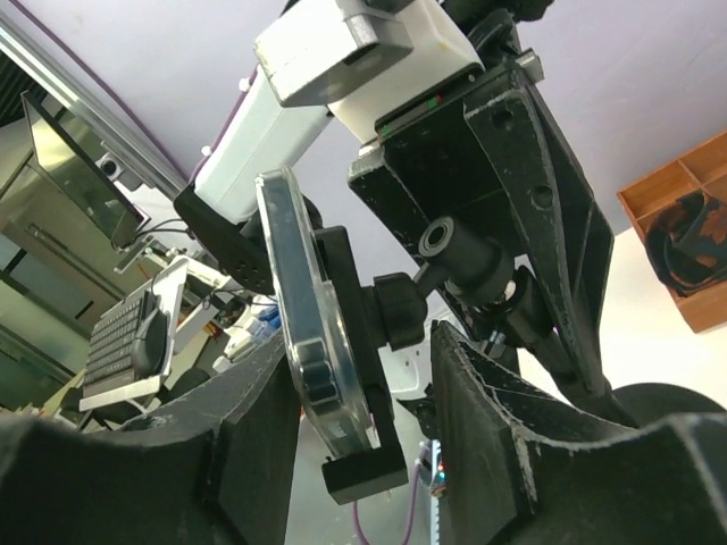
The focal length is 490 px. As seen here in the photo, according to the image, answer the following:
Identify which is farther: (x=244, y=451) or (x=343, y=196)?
(x=343, y=196)

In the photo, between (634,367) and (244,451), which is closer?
(244,451)

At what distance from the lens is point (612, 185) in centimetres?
73.3

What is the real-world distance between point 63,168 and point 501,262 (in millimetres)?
758

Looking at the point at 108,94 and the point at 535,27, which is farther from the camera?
the point at 108,94

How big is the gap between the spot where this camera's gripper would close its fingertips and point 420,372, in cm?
39.6

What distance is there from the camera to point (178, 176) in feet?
2.66

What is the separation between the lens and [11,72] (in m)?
3.87

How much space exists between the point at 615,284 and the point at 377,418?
625 millimetres

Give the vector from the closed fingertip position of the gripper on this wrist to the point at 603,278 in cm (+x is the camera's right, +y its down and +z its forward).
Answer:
(10.2, -1.5, 5.9)

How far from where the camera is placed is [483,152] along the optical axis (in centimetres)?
19.5

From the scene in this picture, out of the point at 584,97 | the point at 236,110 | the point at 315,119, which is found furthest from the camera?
the point at 584,97

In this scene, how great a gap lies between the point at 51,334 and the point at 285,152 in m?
6.05

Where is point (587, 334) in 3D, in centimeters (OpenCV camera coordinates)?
(8.8, 2.4, 19.1)

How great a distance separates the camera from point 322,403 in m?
0.11

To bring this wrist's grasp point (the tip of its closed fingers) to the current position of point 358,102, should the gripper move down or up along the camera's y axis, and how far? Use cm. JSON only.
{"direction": "up", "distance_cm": 8.4}

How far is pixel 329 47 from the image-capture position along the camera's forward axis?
152 millimetres

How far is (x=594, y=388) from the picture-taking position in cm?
18.7

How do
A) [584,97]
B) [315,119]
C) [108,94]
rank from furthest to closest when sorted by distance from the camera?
[108,94], [584,97], [315,119]

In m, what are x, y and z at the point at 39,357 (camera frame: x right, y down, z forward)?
(-3.496, 0.912, 5.325)

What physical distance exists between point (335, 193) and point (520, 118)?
647 mm

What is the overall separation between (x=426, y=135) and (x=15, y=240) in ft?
20.00

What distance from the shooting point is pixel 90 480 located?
0.04 meters

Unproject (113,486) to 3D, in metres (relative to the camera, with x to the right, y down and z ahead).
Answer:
(-0.021, 0.018, 0.042)

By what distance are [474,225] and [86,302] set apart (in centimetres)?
606.2

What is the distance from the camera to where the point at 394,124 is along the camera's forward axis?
7.77 inches

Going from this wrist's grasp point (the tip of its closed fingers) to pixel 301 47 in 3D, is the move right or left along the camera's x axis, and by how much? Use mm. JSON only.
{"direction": "left", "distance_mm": 21}
